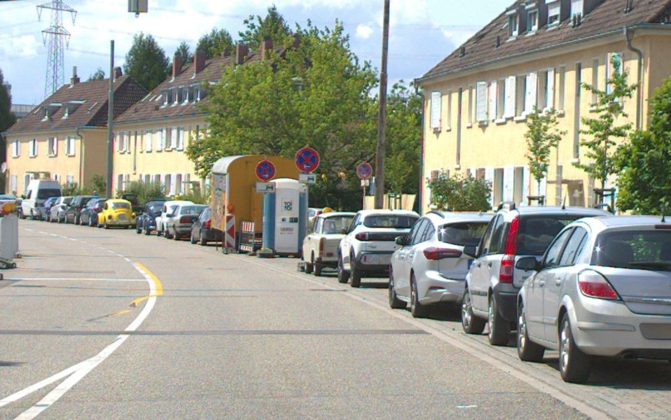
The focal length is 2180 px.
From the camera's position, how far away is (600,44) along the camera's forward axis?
6251 centimetres

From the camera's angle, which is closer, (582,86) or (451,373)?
(451,373)

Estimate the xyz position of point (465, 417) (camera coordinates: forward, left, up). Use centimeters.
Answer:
(1524, -91, -144)

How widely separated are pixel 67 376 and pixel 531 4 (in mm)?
57005

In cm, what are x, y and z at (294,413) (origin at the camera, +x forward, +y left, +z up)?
(1536, 29, -142)

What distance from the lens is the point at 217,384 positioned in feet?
59.2

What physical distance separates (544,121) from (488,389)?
52.1 meters

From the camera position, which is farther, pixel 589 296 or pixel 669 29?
pixel 669 29

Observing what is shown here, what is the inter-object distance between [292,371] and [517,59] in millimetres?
53731

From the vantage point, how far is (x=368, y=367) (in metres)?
19.9

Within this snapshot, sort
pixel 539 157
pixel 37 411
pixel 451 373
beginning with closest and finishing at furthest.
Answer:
pixel 37 411 < pixel 451 373 < pixel 539 157

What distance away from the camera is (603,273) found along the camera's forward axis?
18466 millimetres

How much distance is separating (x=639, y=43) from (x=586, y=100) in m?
5.34

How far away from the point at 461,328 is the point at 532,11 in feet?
166

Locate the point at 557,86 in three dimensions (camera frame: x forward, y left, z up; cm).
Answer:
(6773, -688, 381)

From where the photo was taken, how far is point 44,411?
15396 millimetres

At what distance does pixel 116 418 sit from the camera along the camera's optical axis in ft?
49.2

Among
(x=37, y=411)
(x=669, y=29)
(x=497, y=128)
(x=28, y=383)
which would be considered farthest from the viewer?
(x=497, y=128)

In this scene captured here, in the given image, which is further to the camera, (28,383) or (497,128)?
(497,128)

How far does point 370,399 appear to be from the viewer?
16.5m

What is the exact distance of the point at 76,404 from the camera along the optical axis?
1606cm

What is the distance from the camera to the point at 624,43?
6060cm

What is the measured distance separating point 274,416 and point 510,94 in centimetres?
5928
